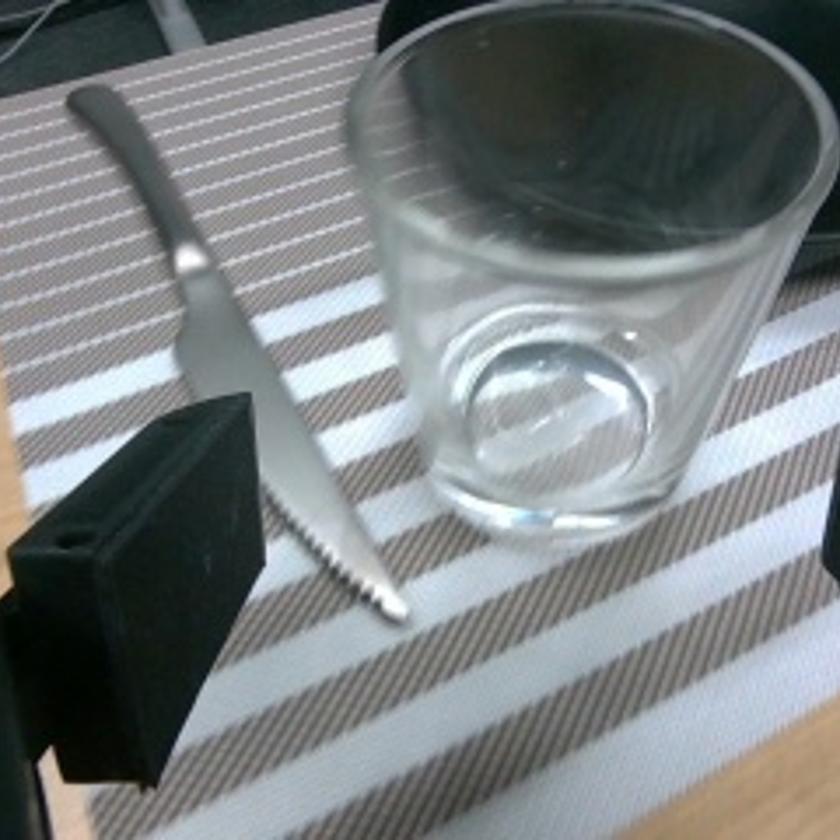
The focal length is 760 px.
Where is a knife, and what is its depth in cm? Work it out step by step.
Pixel: (232, 358)
Edge pixels: (190, 384), (260, 344)
Span in the image = sqrt((260 - 190)^2 + (384 - 344)^2) = 81 px
Real span ≈ 2.0 cm
Distance from the camera = focal length * real span / span in the image = 760 * 2.0 / 81 = 18.8 cm
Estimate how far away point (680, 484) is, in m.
0.17
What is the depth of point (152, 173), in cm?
23.9
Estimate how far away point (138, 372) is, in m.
0.20
